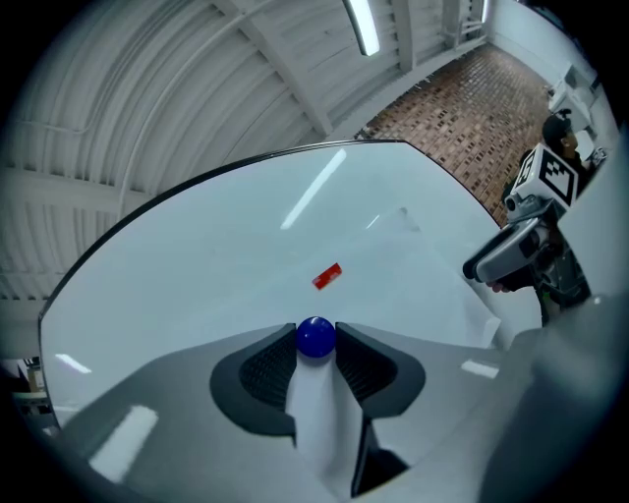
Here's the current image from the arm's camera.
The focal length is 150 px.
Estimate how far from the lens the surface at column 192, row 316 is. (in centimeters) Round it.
Estimated at 9cm.

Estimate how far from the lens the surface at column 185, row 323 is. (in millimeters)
86mm from the camera.

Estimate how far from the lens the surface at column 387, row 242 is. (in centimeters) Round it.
16cm, roughly.

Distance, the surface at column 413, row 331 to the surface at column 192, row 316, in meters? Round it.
Straight line: 0.19m.

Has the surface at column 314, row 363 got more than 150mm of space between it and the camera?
no

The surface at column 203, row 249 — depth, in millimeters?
Close to 118mm.

